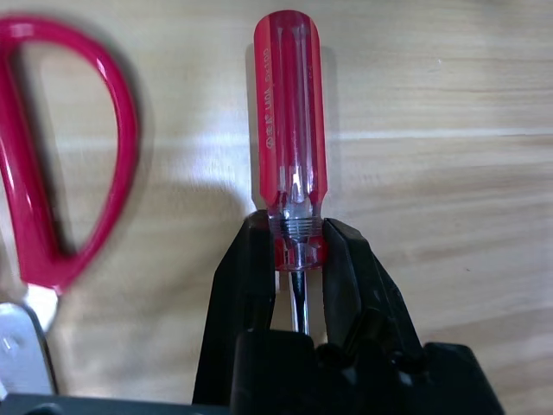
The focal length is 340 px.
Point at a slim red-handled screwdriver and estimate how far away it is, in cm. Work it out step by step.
Pixel: (289, 113)
Edges: (260, 173), (325, 170)
Size in the image = √((325 - 260)² + (173 - 170)²) = 65 px
Real size ≈ 2.1 cm
Depth = focal length · real size / size in the image = 340 · 2.1 / 65 = 11.0 cm
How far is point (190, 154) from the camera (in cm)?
12.3
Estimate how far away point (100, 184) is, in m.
0.12
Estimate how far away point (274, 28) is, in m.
0.11
